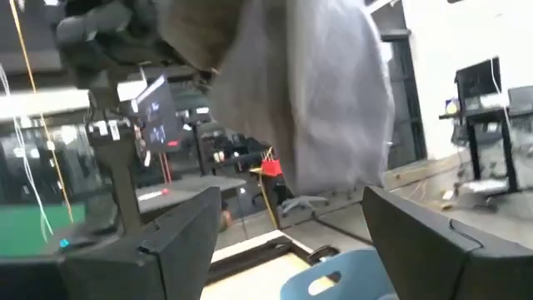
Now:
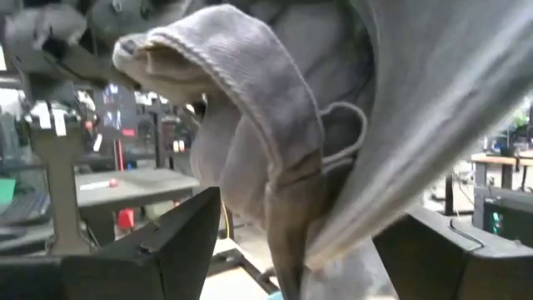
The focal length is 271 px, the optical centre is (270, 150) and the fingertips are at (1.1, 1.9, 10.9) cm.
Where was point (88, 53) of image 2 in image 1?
[131, 37]
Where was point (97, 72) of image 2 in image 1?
[137, 55]
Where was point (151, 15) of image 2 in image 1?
out of view
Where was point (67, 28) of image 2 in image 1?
[115, 21]
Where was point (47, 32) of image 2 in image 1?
[96, 28]
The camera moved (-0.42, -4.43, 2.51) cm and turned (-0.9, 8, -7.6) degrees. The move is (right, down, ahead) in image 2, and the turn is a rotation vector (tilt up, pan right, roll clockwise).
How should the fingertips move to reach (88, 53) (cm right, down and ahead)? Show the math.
In image 1: (131, 37)
Lens distortion: small
With the camera's turn undone = (131, 37) rotated by (0.9, -8, 7.6) degrees = (97, 1)
Shift in y = 1 - 53 = -52 px
Pixels from centre = 1 - 150 = -149 px
Depth = (focal length * move down - pixels from centre * move ahead) / shift = (271 * (-4.43) - (-149) * 2.51) / (-52) = (-1200.53 - (-373.99)) / (-52) = -826.54 / (-52) = 15.9 cm
Right of the camera ≈ -10.9 cm
Down from the camera ≈ -5.7 cm
From the fingertips = (right, down, depth) - fingertips = (-10.9, -5.7, 15.9) - (1.1, 1.9, 10.9) = (-12.0, -7.6, 5.0) cm
Between the fingers? no
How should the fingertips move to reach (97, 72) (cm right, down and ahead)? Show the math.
In image 1: (137, 55)
Lens distortion: small
With the camera's turn undone = (137, 55) rotated by (0.9, -8, 7.6) degrees = (101, 21)
Shift in y = 21 - 72 = -51 px
Pixels from centre = 21 - 150 = -129 px
Depth = (focal length * move down - pixels from centre * move ahead) / shift = (271 * (-4.43) - (-129) * 2.51) / (-51) = (-1200.53 - (-323.79)) / (-51) = -876.74 / (-51) = 17.2 cm
Right of the camera = (x - centre x) * depth / focal length = (97 - 270) * 17.2 / 271 = -11.0 cm
Down from the camera = (y - centre y) * depth / focal length = (72 - 150) * 17.2 / 271 = -5.0 cm
From the fingertips = (right, down, depth) - fingertips = (-11.0, -5.0, 17.2) - (1.1, 1.9, 10.9) = (-12.1, -6.9, 6.3) cm
Between the fingers? no
